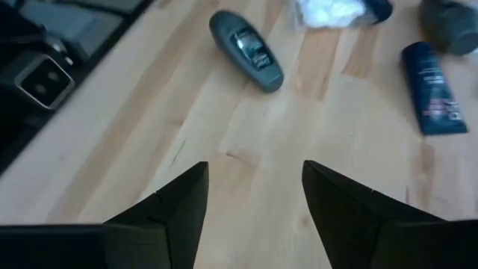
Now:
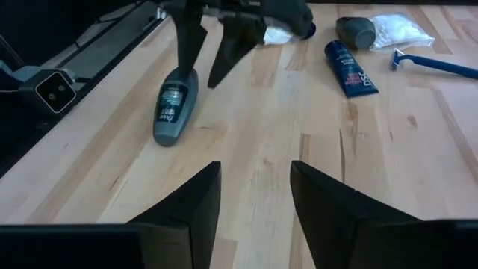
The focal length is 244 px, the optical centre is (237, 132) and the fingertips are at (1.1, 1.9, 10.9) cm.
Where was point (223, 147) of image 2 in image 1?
[253, 191]
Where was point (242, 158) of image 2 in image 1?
[276, 211]
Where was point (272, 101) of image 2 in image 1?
[322, 125]
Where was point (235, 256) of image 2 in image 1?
out of view
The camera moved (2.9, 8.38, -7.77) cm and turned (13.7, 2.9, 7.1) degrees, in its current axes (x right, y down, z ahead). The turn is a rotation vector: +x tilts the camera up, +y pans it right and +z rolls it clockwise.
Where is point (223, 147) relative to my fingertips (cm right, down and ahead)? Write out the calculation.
Same point in image 1: (253, 191)
Lens distortion: small
Without the rotation = (253, 191) rotated by (-13.7, -2.9, -7.1) degrees = (253, 255)
Parallax in y = 255 − 147 = 108 px
Pixels from centre = 255 − 132 = 123 px
Depth = (focal length × move down − pixels from centre × move ahead) ÷ parallax = (244 × 8.38 − 123 × (-7.77)) ÷ 108 = (2044.72 − (-955.71)) ÷ 108 = 3000.43 ÷ 108 = 27.8 cm
Right of the camera = (x − centre x) × depth ÷ focal length = (223 − 237) × 27.8 ÷ 244 = -1.6 cm
Down from the camera = (y − centre y) × depth ÷ focal length = (147 − 132) × 27.8 ÷ 244 = 1.7 cm
Offset = (right, down, depth) − fingertips = (-1.6, 1.7, 27.8) − (1.1, 1.9, 10.9) = (-2.7, -0.2, 16.9) cm
Between the fingers? no
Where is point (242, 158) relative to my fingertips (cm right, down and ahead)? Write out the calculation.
Same point in image 1: (276, 211)
Lens distortion: small
Without the rotation = (276, 211) rotated by (-13.7, -2.9, -7.1) degrees = (281, 276)
Parallax in y = 276 − 158 = 118 px
Pixels from centre = 276 − 132 = 144 px
Depth = (focal length × move down − pixels from centre × move ahead) ÷ parallax = (244 × 8.38 − 144 × (-7.77)) ÷ 118 = (2044.72 − (-1118.88)) ÷ 118 = 3163.6 ÷ 118 = 26.8 cm
Right of the camera = (x − centre x) × depth ÷ focal length = (242 − 237) × 26.8 ÷ 244 = 0.5 cm
Down from the camera = (y − centre y) × depth ÷ focal length = (158 − 132) × 26.8 ÷ 244 = 2.9 cm
Offset = (right, down, depth) − fingertips = (0.5, 2.9, 26.8) − (1.1, 1.9, 10.9) = (-0.6, 1.0, 15.9) cm
Between the fingers? no
